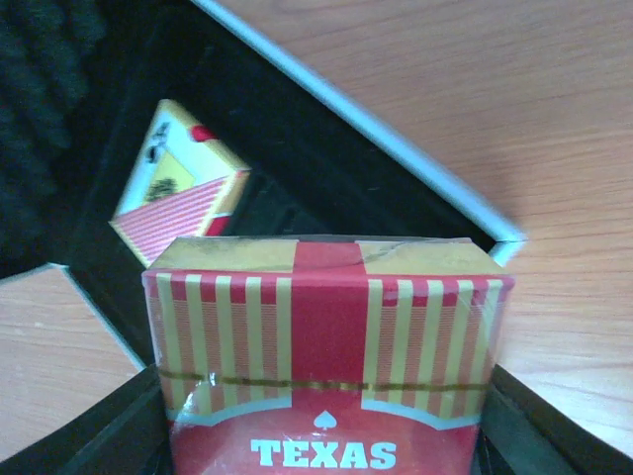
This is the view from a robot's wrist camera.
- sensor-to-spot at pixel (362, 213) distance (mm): 186
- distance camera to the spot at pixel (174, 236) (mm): 219
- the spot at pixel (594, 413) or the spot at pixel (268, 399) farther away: spot at pixel (594, 413)
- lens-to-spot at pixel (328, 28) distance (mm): 188
